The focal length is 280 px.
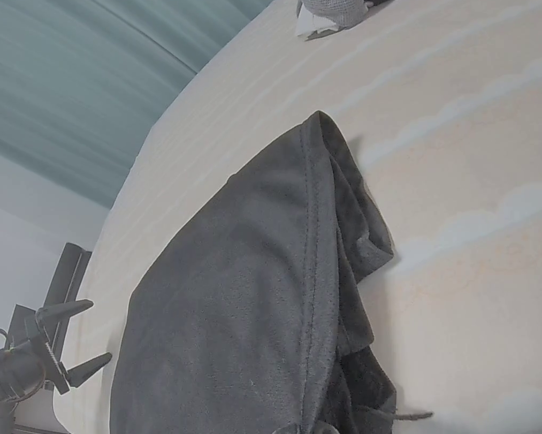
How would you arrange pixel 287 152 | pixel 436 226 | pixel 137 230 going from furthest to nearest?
pixel 137 230 → pixel 287 152 → pixel 436 226

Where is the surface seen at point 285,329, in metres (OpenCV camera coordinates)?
(0.006, 0.052, 0.123)

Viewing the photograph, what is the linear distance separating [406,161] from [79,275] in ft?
8.722

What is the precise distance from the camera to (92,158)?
203.5 centimetres

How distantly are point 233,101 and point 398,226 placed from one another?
0.421 metres

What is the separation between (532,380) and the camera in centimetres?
5.6

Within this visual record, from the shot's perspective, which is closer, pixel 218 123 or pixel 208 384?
pixel 208 384

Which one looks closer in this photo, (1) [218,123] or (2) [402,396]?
(2) [402,396]

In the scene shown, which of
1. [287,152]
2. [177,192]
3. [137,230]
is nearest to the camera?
[287,152]

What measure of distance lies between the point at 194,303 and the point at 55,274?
2.509m

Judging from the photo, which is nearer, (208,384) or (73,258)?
(208,384)

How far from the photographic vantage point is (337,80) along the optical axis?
251mm

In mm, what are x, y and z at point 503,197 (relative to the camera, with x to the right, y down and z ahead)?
(99, -14, 98)

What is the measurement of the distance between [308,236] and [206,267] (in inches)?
4.05

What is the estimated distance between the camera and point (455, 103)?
0.142 m

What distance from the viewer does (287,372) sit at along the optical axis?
0.109 metres

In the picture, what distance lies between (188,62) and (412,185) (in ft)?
5.605

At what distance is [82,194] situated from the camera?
2.354 metres

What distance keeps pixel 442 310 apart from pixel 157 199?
0.521 metres

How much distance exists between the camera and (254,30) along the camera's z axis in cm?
84.1

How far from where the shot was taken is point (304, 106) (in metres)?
0.268

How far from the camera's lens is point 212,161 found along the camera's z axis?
37.9 cm

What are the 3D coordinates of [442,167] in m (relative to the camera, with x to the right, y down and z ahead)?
(0.086, -0.029, 0.128)
